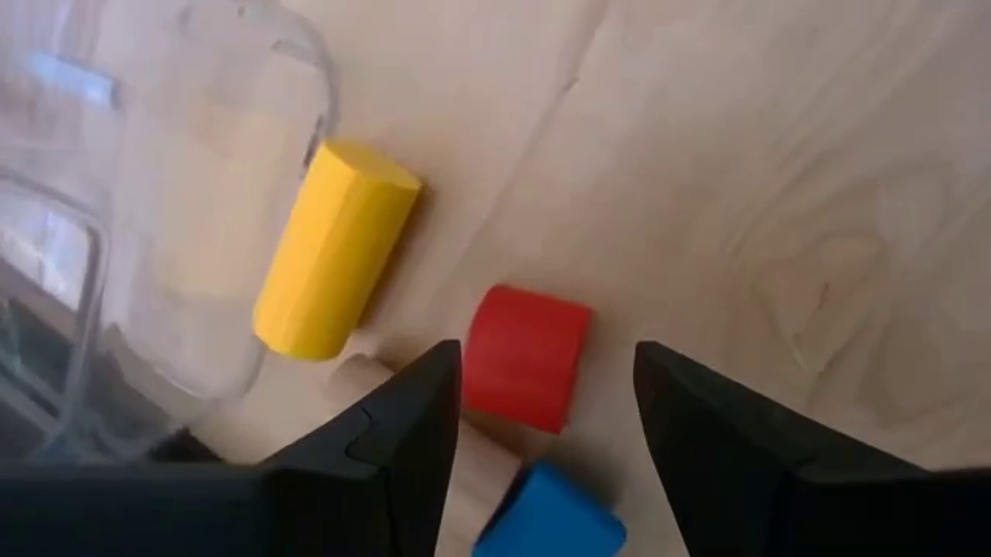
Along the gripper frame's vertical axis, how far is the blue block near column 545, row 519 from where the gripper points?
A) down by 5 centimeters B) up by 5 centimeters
A) down by 5 centimeters

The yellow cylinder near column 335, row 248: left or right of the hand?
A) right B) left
B) left

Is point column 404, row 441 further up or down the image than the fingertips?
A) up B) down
B) down

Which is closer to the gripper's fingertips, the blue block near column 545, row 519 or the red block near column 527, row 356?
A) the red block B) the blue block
A) the red block

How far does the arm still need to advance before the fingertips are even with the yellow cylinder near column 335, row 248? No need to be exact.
3 centimeters

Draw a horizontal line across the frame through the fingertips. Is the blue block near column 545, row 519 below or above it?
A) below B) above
A) below

